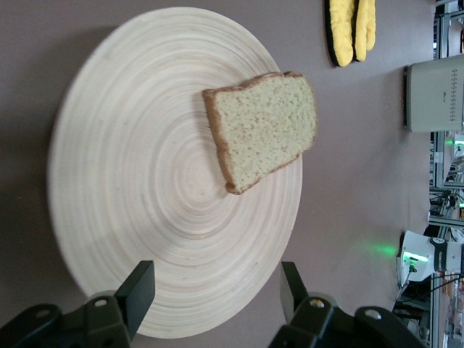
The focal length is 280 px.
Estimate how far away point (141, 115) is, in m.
0.231
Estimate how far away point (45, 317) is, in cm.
10.1
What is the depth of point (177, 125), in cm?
26.8
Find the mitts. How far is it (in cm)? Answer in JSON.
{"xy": [349, 30], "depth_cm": 55.7}
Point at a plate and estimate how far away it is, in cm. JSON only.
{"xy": [130, 182], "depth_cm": 23.1}
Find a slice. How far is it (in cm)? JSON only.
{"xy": [261, 130], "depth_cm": 31.6}
